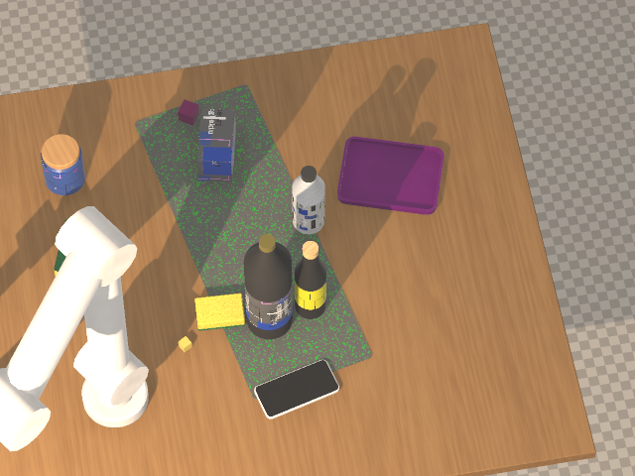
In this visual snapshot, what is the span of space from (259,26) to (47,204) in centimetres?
135.5

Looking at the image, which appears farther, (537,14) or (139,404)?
(537,14)

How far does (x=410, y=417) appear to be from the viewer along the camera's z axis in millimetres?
4764

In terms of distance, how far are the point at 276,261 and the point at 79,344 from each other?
465mm

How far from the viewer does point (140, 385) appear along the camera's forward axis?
4685 millimetres

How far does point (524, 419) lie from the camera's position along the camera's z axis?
476.3 cm

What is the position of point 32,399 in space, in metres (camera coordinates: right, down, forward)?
(-0.463, 0.262, 4.132)

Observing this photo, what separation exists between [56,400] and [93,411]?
91 mm

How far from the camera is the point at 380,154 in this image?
5.035m

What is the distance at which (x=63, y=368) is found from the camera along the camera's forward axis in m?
4.811

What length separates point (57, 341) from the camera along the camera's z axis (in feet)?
13.701

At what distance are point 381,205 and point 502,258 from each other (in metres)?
0.258

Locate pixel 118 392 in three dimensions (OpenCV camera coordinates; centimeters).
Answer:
(-36.2, 28.1, 462.8)

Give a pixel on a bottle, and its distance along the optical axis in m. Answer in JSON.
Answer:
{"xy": [268, 289], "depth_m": 4.657}

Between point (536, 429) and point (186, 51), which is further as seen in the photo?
point (186, 51)

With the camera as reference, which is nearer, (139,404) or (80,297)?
(80,297)

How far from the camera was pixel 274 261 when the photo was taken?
461.3cm

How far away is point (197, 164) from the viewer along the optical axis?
4948mm
